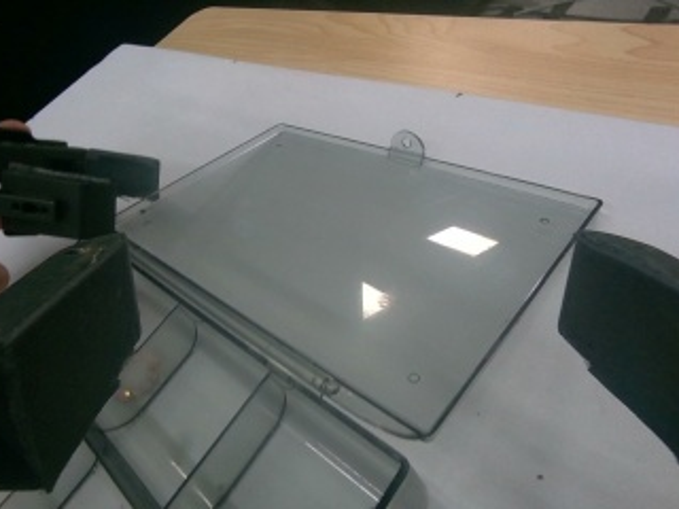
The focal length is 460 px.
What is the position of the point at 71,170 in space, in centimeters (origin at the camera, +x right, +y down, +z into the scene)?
(-14.3, -4.5, 23.6)

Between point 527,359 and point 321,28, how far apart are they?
13.34 inches

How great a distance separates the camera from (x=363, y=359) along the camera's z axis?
7.02 inches

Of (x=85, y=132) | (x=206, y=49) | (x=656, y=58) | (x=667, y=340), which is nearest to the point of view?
(x=667, y=340)

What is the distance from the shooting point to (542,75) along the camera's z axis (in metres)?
0.276

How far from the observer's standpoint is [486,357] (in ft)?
0.545

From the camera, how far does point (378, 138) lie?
0.255 metres

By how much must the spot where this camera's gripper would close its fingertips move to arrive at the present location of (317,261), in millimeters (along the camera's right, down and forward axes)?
(-14, -3, 104)

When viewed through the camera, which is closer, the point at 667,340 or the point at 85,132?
the point at 667,340

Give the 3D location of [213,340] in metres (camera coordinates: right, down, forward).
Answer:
(-0.057, 0.039, 0.206)

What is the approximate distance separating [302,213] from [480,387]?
12.4 cm

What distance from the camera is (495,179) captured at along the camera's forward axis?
0.213m

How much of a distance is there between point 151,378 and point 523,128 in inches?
8.29

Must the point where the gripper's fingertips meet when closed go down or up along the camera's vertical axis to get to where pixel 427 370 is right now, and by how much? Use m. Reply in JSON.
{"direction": "down", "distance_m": 0.035}

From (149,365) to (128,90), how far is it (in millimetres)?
297

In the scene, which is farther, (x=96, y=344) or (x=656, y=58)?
(x=656, y=58)

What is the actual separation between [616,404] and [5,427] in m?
0.158

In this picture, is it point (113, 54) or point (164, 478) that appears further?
point (113, 54)

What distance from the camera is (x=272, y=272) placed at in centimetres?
22.1

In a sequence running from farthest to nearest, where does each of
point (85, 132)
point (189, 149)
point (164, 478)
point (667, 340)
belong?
point (85, 132), point (189, 149), point (164, 478), point (667, 340)

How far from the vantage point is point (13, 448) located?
5.9 centimetres

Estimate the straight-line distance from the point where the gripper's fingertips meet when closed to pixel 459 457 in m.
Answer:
0.078

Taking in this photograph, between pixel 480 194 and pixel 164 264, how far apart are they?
0.461 feet

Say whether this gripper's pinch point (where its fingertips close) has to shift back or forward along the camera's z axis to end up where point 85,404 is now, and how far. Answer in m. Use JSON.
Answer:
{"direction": "back", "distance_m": 0.040}

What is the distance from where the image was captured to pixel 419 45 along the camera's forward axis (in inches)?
13.18

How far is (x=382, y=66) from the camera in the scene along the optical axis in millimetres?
335

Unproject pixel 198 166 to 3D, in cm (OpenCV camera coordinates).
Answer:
(-9.2, -5.8, 29.6)
